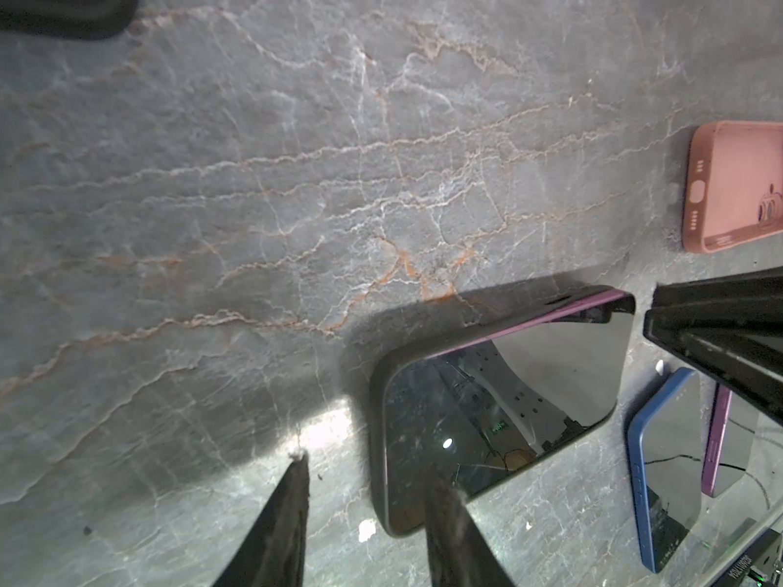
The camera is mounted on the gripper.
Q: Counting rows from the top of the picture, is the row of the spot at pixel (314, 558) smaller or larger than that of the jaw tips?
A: Larger.
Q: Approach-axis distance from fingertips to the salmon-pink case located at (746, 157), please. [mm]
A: 176 millimetres.
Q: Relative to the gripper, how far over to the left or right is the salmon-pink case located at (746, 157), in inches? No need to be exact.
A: Right: 10 inches.
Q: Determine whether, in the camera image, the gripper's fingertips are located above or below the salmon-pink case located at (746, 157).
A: Below.
